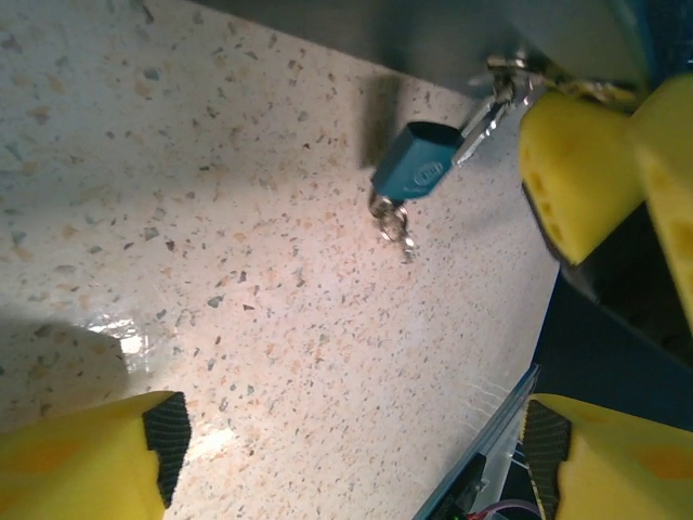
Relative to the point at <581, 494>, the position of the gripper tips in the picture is higher.
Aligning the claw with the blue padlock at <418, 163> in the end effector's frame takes 2.0 centimeters right and 3.9 centimeters up.
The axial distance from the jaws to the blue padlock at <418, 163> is 6.6 centimeters.
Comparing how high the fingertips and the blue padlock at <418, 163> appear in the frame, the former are lower.
